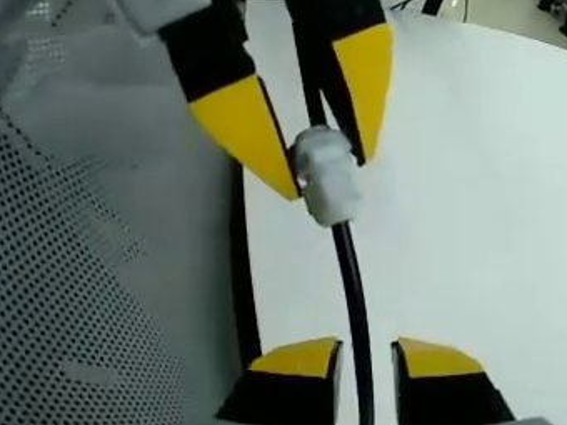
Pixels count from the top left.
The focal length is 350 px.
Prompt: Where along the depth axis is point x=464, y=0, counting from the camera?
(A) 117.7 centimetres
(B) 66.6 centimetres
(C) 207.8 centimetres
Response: C

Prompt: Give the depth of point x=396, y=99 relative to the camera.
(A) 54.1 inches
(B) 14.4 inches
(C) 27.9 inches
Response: B

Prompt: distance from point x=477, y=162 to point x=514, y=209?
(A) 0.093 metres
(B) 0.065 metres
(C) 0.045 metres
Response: B

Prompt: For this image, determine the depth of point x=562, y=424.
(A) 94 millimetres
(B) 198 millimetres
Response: B

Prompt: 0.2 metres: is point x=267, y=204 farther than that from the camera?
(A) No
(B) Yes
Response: B

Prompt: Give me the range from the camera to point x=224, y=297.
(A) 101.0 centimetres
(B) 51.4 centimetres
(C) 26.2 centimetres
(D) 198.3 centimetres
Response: C

